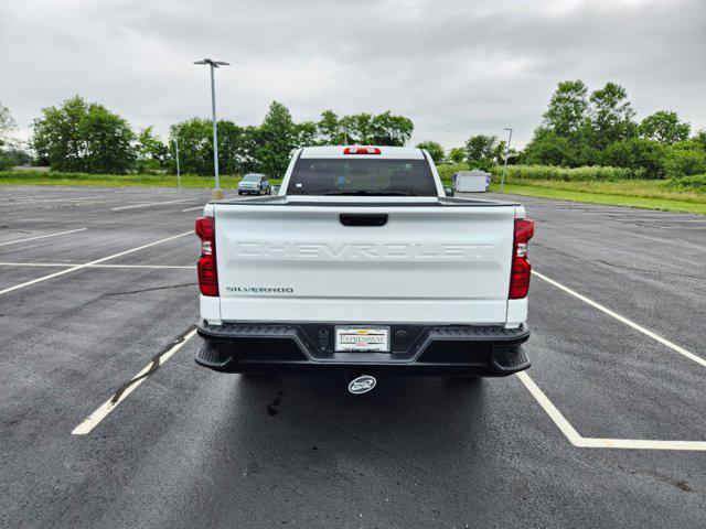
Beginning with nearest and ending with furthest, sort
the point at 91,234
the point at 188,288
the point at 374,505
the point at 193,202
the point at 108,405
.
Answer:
the point at 374,505, the point at 108,405, the point at 188,288, the point at 91,234, the point at 193,202

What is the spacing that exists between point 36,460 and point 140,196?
33532mm

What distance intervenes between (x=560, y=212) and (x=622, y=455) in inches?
911

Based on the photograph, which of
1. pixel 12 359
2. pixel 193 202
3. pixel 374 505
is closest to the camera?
pixel 374 505

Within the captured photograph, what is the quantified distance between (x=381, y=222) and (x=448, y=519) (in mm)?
1732

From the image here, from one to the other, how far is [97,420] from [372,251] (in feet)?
8.35

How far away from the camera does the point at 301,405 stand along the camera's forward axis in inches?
134

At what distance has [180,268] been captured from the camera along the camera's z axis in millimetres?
8219

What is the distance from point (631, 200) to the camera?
34125 mm

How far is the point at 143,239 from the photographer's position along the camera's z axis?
11727 millimetres

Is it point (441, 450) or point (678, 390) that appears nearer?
point (441, 450)

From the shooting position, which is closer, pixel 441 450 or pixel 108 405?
pixel 441 450

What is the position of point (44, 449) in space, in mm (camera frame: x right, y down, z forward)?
(-2133, 1278, 2836)

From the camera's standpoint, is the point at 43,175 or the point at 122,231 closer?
the point at 122,231

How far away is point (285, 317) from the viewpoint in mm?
2596

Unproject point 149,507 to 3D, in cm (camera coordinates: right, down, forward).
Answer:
(-116, 139, 234)

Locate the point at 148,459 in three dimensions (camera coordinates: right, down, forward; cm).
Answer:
(-136, 130, 273)

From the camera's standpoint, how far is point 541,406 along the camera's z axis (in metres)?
3.48

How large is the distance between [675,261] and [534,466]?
9.83m

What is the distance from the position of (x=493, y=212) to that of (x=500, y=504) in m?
1.72

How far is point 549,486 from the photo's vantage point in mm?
2539

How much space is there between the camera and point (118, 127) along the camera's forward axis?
76312mm

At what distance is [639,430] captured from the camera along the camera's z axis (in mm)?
3146
